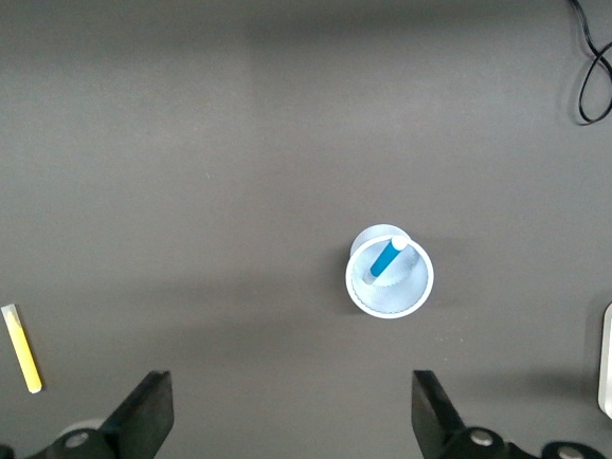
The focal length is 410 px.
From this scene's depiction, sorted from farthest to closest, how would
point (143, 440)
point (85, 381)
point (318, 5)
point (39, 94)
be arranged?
point (85, 381)
point (39, 94)
point (318, 5)
point (143, 440)

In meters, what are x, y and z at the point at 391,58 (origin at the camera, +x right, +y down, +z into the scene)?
(0.100, -0.200, 0.482)

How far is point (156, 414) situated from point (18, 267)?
0.545m

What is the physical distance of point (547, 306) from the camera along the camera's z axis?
1.688 feet

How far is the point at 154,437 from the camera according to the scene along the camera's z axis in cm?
13.3

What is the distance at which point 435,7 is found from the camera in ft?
1.542

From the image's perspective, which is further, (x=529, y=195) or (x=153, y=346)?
(x=153, y=346)

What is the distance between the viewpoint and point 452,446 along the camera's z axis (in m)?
0.099

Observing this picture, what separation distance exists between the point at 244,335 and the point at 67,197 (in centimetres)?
29.6

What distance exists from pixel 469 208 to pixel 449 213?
2.5 cm

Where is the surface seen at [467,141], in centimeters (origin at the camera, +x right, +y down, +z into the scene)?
(19.4, -10.6, 49.0)

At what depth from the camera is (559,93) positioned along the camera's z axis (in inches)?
18.67

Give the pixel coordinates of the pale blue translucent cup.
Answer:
(392, 274)

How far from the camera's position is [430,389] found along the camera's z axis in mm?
129

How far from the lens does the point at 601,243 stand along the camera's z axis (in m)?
0.497

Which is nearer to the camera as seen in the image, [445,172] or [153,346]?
[445,172]

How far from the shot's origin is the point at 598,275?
504 millimetres

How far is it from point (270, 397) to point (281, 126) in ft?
1.196
